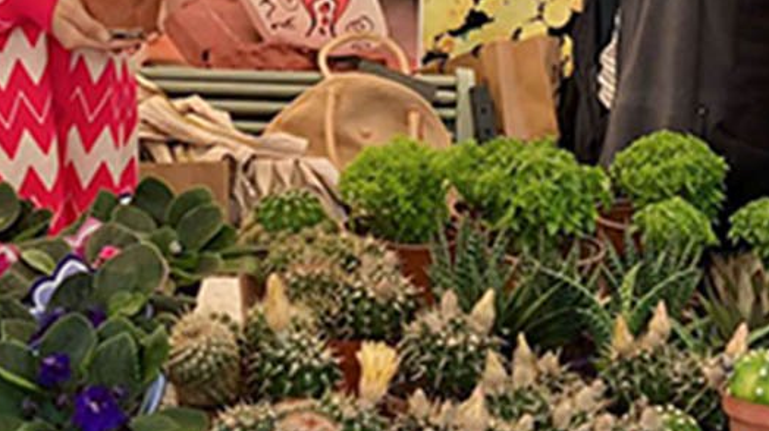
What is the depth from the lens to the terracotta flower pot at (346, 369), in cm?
137.1
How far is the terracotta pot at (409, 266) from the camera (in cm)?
167.7
